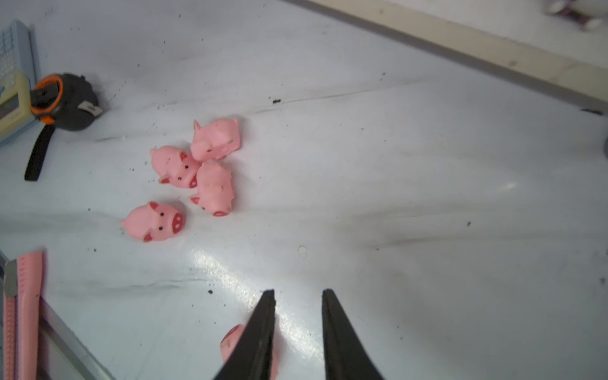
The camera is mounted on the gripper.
Suppose the pig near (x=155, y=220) gets bumped rightward in the photo. Does that move it toward the centre?
Answer:
Yes.
If you push the pig toward the centre of the photo, on which side of it are you, right or left?
Answer:
Left.
On which side of the figurine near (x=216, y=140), left or right as the camera sees it, should a brace go so it doesn't tip when the gripper pushes it sideways?
Answer:
Left.
